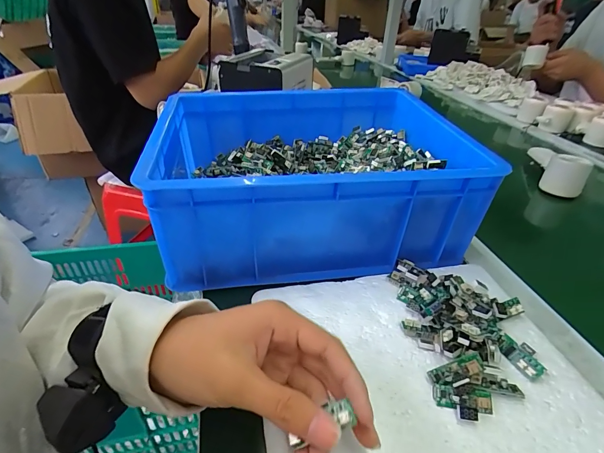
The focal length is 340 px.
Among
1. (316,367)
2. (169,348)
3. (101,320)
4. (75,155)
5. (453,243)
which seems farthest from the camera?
(75,155)

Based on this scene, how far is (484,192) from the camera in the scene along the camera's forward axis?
1.059 ft

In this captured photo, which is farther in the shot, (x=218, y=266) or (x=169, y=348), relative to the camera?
(x=218, y=266)

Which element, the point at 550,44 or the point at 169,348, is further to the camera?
the point at 550,44

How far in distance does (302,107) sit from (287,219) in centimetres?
23.9

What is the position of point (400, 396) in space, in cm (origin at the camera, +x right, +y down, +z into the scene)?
(7.2, 12.5, 24.5)

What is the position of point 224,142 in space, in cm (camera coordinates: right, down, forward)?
(-11.1, -12.0, 48.2)

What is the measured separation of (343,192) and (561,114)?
0.759 metres

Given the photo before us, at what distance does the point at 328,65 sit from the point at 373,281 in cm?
130.5

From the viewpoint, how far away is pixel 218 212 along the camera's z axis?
294mm

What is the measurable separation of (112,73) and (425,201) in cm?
74.8

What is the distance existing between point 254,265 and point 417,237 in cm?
18.7

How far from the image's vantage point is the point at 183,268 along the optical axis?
0.324 metres

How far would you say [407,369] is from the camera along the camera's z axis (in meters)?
0.264

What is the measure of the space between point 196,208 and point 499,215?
0.720m

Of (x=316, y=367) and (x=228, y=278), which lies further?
(x=228, y=278)

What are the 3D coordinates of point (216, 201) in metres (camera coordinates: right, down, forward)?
(-0.073, -0.021, 0.284)

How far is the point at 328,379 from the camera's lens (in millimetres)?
218

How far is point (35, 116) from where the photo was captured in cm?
109.3

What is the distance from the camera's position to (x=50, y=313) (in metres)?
0.260

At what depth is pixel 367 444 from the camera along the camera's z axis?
19.4 centimetres

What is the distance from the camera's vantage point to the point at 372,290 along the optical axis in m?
0.334

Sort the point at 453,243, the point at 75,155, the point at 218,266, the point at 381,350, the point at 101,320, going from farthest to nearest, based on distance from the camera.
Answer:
the point at 75,155 → the point at 453,243 → the point at 218,266 → the point at 381,350 → the point at 101,320
